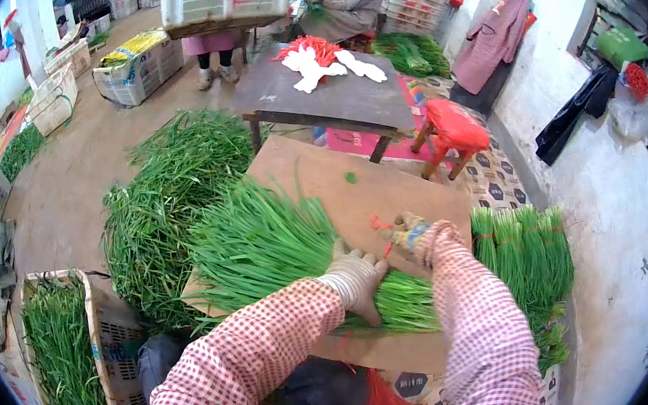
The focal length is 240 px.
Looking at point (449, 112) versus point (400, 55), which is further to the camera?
point (400, 55)

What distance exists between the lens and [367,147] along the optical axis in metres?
1.27

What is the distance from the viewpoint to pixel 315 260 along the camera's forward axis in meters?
0.44

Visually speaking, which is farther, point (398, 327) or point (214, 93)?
point (214, 93)

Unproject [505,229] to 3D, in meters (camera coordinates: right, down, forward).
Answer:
(0.751, 0.124, 0.801)

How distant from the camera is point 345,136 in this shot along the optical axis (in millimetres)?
1227

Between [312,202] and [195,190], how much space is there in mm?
565

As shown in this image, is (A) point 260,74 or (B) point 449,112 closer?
(A) point 260,74

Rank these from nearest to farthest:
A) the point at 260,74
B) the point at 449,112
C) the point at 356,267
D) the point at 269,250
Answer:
the point at 356,267 < the point at 269,250 < the point at 260,74 < the point at 449,112

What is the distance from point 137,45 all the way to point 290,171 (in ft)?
5.19

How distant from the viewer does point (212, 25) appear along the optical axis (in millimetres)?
898

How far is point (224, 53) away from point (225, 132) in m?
0.73

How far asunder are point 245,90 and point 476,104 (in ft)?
5.86

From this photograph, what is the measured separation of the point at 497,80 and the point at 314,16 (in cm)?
142.2

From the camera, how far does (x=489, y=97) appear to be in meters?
1.44

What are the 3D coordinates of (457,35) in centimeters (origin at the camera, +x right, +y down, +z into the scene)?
(124.0, -150.6, 158.4)

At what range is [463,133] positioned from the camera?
0.87 meters

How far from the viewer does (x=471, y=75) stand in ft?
4.67

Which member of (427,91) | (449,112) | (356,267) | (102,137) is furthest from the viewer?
(427,91)

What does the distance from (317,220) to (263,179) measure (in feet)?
0.56

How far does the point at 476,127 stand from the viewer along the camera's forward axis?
2.931 ft

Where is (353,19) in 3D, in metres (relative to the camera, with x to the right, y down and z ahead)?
(0.213, -1.280, 1.350)

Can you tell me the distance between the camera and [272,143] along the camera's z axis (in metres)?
0.63
